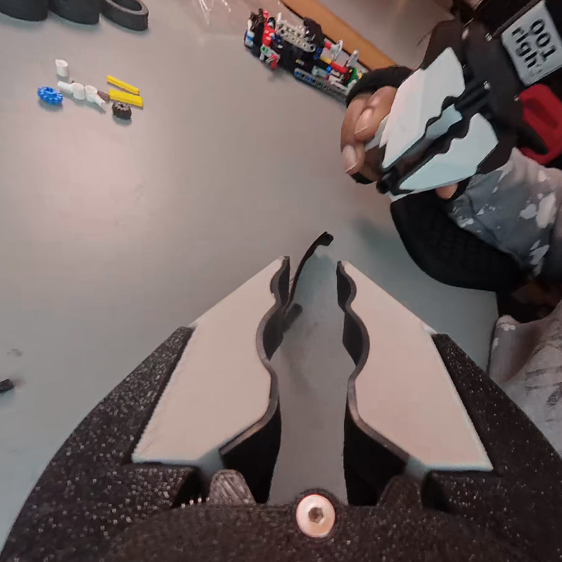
<question>Which lies at the greater depth: pixel [475, 244] or pixel [361, 490]?</question>
<answer>pixel [475, 244]</answer>
<question>Find the depth of pixel [309, 276]. (Unit: cm) Just the number.</question>
<answer>26.5</answer>
<question>Let me know the depth of pixel [34, 344]. (Unit: cm) Just the number.</question>
<answer>16.9</answer>
<question>Pixel [214, 45] — depth? (Unit: cm) Just the number.</question>
<answer>41.5</answer>
<question>How far off is pixel [58, 460] from whoever took this picture? (Unit: cm) Just the number.</question>
<answer>6.6</answer>
